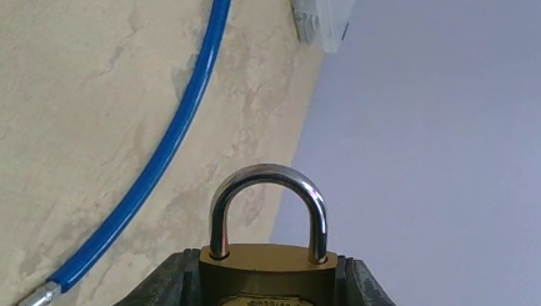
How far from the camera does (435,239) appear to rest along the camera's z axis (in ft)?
2.291

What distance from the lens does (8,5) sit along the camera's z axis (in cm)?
24.6

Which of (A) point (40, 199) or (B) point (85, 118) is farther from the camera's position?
(B) point (85, 118)

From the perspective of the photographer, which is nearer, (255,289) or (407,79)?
(255,289)

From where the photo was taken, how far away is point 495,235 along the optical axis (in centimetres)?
67.9

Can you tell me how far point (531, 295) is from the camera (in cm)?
64.8

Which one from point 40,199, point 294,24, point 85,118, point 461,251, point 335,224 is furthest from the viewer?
point 335,224

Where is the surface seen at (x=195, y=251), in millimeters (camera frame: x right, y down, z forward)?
(-20, 27, 144)

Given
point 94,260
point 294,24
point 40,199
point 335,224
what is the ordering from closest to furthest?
point 40,199 < point 94,260 < point 294,24 < point 335,224

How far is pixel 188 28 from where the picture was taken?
397 mm

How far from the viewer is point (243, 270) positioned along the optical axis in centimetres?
13.3

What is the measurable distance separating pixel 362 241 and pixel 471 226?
145mm

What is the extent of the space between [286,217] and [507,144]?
1.040 ft

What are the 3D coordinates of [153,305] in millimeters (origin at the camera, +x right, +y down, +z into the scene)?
(-22, 29, 101)

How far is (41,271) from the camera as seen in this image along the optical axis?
306mm

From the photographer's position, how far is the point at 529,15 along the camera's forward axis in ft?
2.461

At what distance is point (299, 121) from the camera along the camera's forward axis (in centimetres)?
72.1

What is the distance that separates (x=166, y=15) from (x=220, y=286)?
269 millimetres

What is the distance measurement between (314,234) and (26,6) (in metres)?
0.192

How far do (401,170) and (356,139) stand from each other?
0.079 m

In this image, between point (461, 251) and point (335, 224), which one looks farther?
point (335, 224)

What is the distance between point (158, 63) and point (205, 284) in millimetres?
257

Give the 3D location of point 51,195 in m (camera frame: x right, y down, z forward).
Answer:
(-0.120, 0.024, 0.299)
